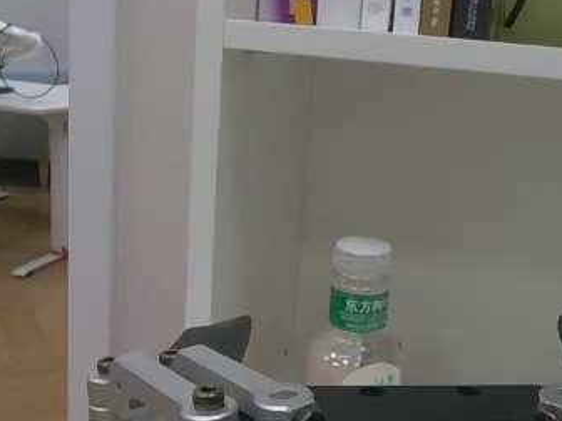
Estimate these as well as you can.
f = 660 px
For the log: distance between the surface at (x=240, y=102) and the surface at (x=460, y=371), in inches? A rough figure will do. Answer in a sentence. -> The segment joining the surface at (x=240, y=102) and the surface at (x=460, y=371) has a length of 15 inches.
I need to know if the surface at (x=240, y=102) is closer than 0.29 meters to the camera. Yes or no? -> no
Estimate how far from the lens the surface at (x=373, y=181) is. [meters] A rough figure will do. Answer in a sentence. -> Relative to the camera, the surface at (x=373, y=181) sits at a depth of 0.64 meters.
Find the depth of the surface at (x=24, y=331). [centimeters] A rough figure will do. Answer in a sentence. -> In camera coordinates, the surface at (x=24, y=331) has a depth of 239 centimeters.
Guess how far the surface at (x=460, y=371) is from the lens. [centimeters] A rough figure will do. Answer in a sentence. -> In this image, the depth of the surface at (x=460, y=371) is roughly 66 centimeters.
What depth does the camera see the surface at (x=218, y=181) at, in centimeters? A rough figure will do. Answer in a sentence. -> The distance from the camera to the surface at (x=218, y=181) is 43 centimeters.
